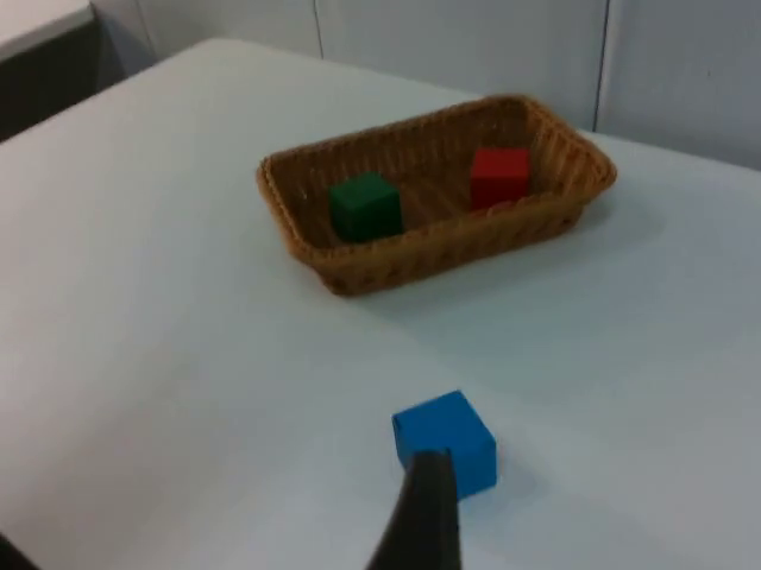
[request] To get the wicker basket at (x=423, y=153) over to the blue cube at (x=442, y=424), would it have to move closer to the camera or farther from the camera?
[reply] closer
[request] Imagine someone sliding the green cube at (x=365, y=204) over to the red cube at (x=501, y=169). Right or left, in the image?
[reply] right
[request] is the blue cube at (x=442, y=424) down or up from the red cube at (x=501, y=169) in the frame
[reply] down
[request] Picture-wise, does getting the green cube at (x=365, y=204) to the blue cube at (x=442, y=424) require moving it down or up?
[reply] down
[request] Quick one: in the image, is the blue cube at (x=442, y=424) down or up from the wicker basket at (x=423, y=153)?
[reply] down
